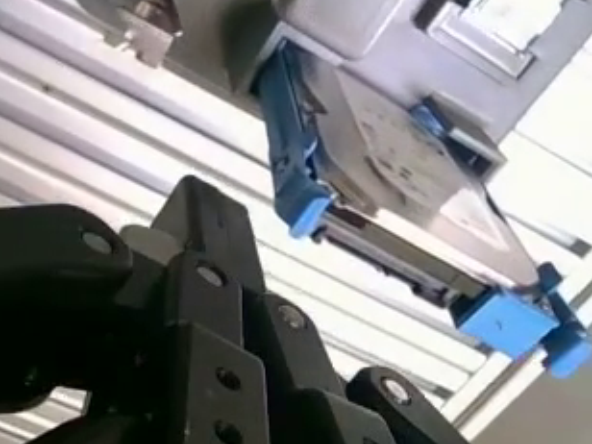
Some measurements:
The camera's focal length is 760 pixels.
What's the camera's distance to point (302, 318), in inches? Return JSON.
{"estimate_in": 4.9}
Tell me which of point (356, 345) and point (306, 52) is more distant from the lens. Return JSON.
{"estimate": "point (356, 345)"}
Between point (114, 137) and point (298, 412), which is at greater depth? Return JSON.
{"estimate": "point (114, 137)"}
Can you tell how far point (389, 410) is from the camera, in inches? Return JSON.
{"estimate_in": 4.4}
